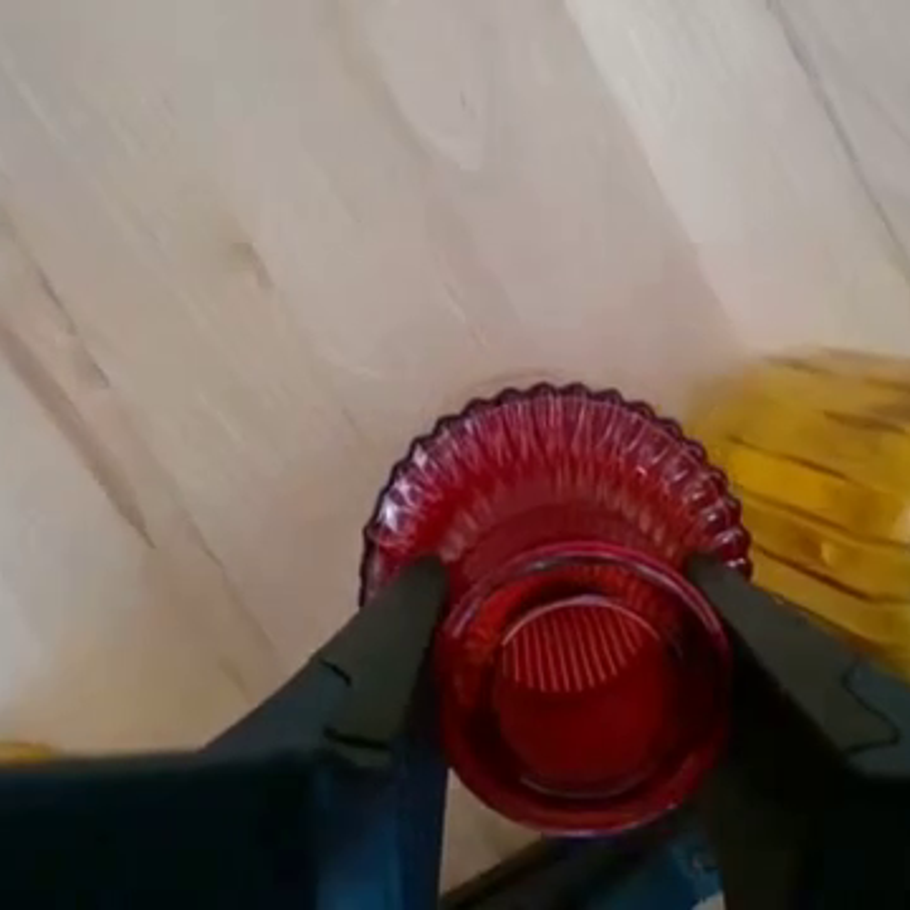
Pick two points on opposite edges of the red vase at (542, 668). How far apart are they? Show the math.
Real size ≈ 5.4 cm
Edge pixels: (527, 824), (571, 384)
Apparent size = √((571 − 527)² + (824 − 384)²) = 442 px
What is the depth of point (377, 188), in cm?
19.4
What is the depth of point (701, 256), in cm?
20.0
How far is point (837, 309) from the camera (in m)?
0.204
